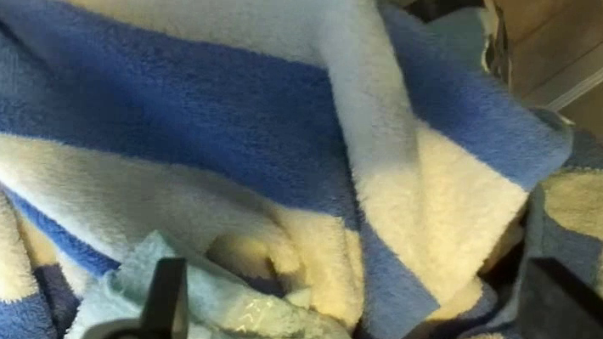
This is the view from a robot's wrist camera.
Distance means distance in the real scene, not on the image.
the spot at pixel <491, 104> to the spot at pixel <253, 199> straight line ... 11.7cm
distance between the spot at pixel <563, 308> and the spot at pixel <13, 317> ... 23.9cm
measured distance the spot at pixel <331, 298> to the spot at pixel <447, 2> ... 17.9cm
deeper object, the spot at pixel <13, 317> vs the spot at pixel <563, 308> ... the spot at pixel <13, 317>
